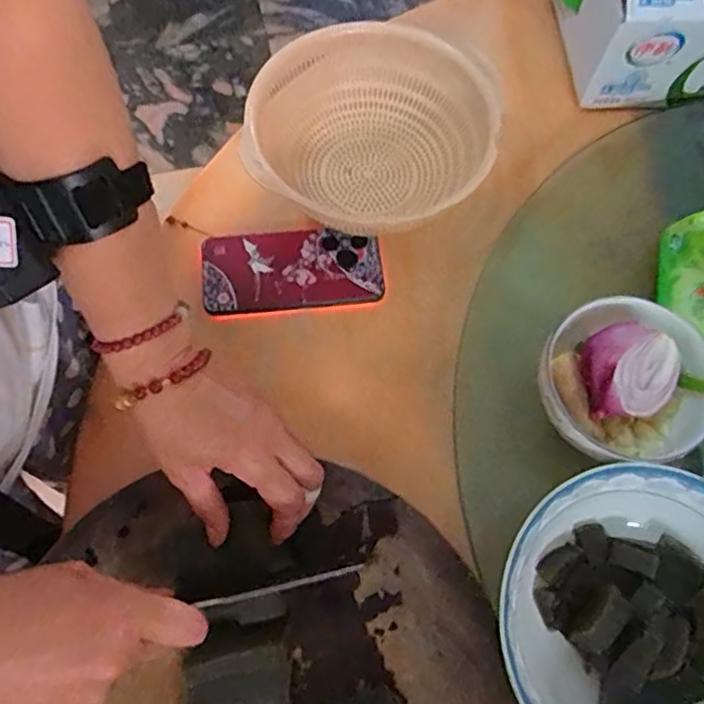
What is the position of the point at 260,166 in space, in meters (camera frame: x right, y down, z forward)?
(-0.078, -0.158, 0.526)

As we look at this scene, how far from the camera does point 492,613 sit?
43.4 centimetres

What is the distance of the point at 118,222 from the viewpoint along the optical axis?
33.5cm

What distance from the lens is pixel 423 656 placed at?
42.5 cm

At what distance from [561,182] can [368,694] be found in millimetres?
501

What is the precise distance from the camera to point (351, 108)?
0.644 m

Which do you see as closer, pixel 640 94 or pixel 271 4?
pixel 640 94

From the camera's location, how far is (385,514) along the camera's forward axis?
457 millimetres

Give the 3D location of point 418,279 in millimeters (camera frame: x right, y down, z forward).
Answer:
(63, -69, 581)

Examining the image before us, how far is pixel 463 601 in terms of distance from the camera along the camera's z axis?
17.28 inches

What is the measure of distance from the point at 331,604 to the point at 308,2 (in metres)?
1.773

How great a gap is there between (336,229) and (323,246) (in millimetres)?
20

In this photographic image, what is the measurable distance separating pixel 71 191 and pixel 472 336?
0.356 m

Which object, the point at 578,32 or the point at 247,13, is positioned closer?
the point at 578,32

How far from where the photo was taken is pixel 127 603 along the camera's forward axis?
331 millimetres

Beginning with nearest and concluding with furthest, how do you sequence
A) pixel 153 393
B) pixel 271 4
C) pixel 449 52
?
1. pixel 153 393
2. pixel 449 52
3. pixel 271 4

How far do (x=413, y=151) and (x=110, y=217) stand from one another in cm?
38.0

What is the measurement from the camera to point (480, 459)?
20.22 inches

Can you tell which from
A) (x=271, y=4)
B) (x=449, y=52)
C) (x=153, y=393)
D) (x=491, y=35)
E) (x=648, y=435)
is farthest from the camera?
(x=271, y=4)

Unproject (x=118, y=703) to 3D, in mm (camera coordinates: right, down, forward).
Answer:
(-156, 234, 410)

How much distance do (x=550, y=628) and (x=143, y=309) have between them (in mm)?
349

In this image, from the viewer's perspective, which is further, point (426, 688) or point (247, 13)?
point (247, 13)

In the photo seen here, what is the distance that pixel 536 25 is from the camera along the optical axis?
0.713m
